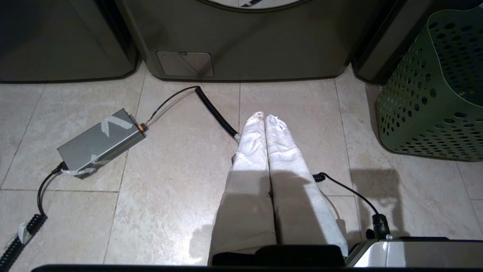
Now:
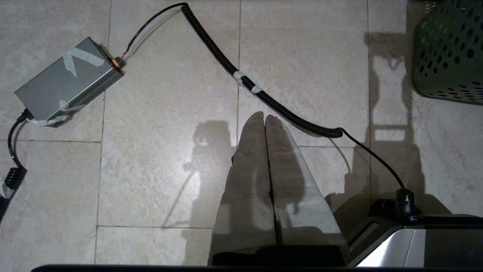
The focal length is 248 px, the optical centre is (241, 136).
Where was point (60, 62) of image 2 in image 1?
[97, 126]
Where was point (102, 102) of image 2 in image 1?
[124, 158]
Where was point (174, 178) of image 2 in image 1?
[180, 224]
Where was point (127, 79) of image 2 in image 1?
[147, 140]
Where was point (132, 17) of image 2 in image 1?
[157, 96]
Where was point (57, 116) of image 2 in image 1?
[87, 167]
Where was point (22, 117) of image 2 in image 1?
[57, 169]
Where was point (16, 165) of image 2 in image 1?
[39, 212]
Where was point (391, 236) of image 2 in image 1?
[371, 247]
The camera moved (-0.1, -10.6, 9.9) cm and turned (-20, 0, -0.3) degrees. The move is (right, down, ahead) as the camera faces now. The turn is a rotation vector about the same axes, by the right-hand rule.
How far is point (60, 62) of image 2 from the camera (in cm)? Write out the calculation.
Same point in image 1: (97, 126)
Lens distortion: small
Without the rotation = (97, 126) rotated by (20, 0, 0.3) degrees = (86, 33)
Parallax in y = 33 - 62 = -29 px
Pixels from centre = 33 - 136 = -103 px
Depth = (focal length × move down - pixels from centre × move ahead) / parallax = (248 × (-10.6) - (-103) × 9.9) / (-29) = (-2628.8 - (-1019.7)) / (-29) = -1609.1 / (-29) = 55.5 cm
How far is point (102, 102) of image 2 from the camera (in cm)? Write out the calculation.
Same point in image 1: (124, 158)
Lens distortion: small
Without the rotation = (124, 158) rotated by (20, 0, 0.3) degrees = (120, 69)
Parallax in y = 69 - 102 = -33 px
Pixels from centre = 69 - 136 = -67 px
Depth = (focal length × move down - pixels from centre × move ahead) / parallax = (248 × (-10.6) - (-67) × 9.9) / (-33) = (-2628.8 - (-663.3)) / (-33) = -1965.5 / (-33) = 59.6 cm
